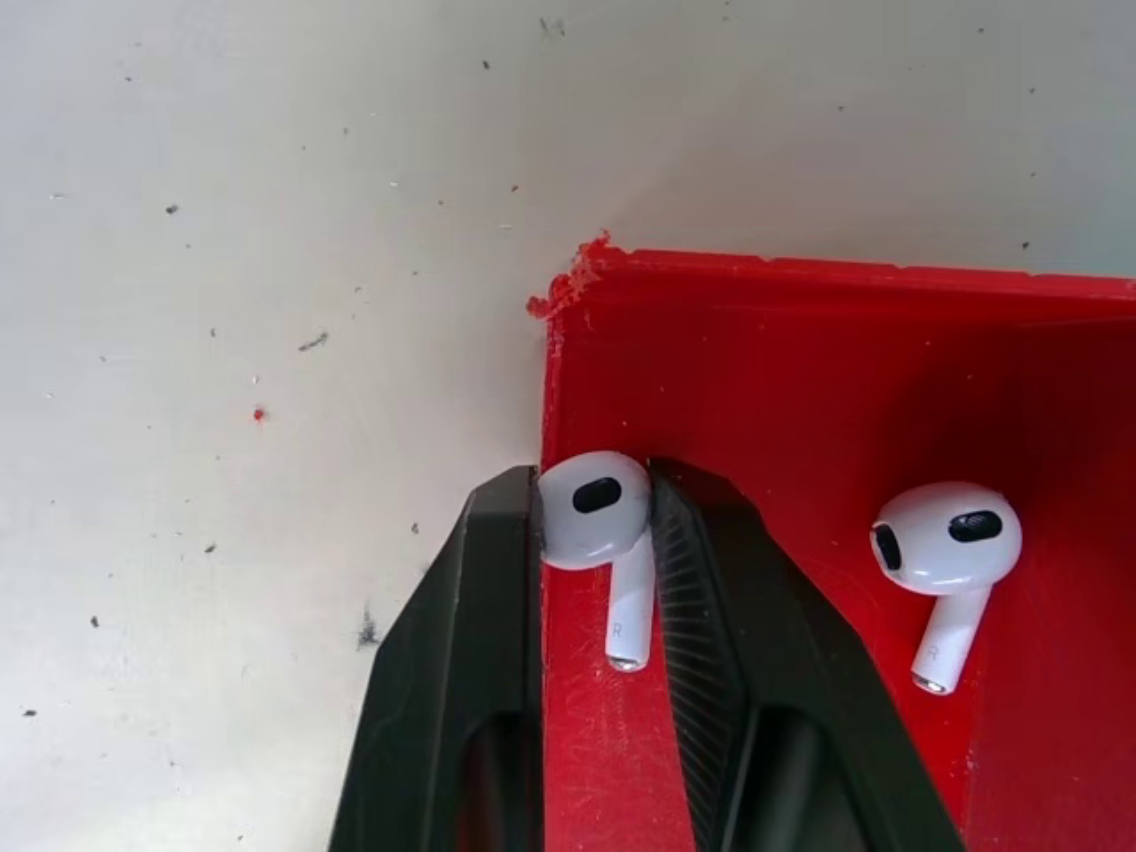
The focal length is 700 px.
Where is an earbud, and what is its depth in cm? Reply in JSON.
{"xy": [948, 536], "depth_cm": 9.9}
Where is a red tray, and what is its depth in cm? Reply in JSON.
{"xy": [803, 416], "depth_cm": 10.7}
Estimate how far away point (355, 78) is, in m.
0.104
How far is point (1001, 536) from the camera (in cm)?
9.9
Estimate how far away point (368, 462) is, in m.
0.112
